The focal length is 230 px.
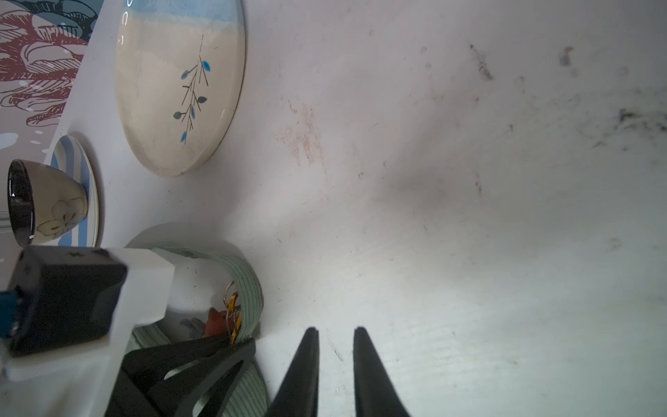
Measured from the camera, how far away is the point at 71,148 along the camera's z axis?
1.207ft

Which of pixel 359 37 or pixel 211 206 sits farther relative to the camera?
pixel 211 206

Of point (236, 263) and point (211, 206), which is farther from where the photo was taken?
point (211, 206)

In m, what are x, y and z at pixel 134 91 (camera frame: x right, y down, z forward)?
(-0.231, -0.123, 0.270)

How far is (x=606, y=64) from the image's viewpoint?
101 mm

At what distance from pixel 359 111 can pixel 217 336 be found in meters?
0.19

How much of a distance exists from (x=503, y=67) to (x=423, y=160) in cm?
5.5

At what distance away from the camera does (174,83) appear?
23.2 cm

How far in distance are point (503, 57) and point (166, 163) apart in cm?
29.4

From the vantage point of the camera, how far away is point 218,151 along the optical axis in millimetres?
219

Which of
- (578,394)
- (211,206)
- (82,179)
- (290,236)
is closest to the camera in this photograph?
(578,394)

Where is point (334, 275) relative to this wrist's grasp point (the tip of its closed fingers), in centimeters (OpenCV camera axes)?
(0.0, -0.4, 7.4)

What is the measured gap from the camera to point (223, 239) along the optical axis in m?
0.22

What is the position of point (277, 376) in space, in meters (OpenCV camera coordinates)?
(-0.049, 0.136, 0.201)

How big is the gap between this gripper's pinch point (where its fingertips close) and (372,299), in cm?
6.7

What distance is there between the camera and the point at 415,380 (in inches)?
5.76

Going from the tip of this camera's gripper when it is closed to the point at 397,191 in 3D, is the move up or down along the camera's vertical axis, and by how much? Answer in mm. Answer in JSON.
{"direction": "up", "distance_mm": 59}

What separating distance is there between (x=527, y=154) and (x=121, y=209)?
436 mm

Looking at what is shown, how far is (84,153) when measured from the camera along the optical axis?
34.3 cm

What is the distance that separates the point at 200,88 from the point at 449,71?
207 mm

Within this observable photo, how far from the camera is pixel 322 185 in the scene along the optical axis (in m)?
0.17

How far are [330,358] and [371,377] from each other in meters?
0.12

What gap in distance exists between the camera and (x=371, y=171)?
0.498 feet

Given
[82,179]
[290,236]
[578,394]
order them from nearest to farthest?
1. [578,394]
2. [290,236]
3. [82,179]

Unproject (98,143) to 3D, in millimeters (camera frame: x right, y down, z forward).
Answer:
(-344, -84, 340)

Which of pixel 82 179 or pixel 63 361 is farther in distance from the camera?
pixel 82 179

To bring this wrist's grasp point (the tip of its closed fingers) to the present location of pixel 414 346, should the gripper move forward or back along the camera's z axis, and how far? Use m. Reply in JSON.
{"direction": "forward", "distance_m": 0.050}
